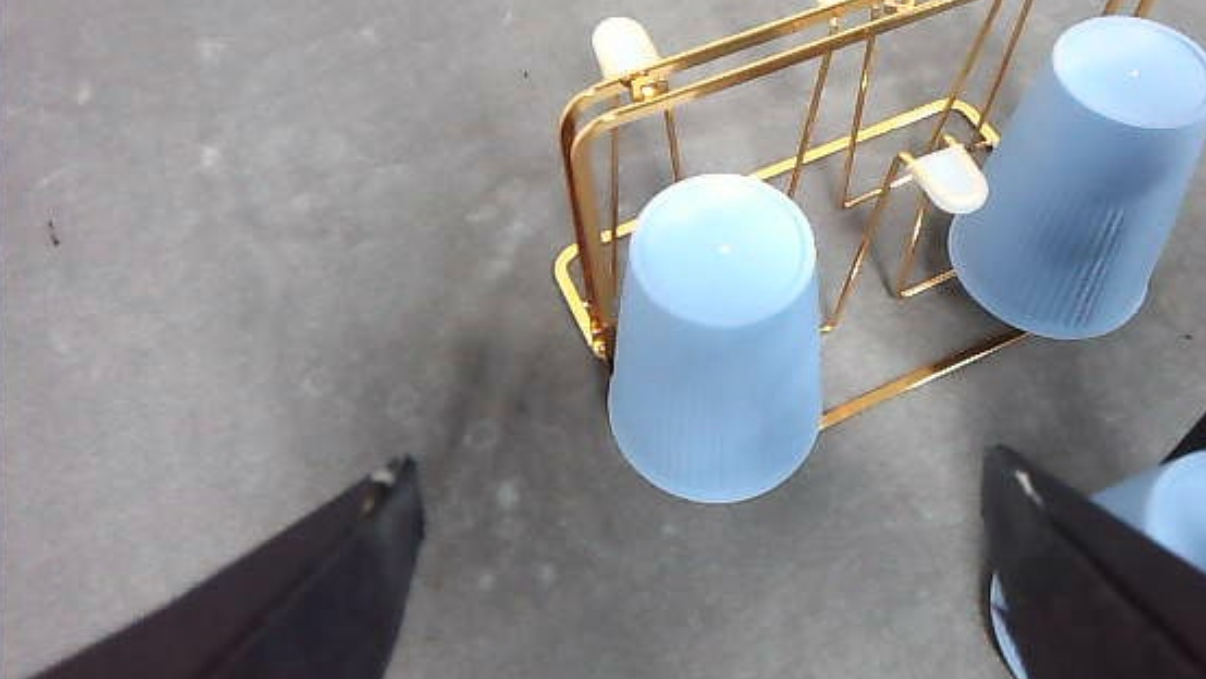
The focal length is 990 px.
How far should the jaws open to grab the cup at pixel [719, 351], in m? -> 0.064 m
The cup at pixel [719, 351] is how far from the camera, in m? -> 0.285 m
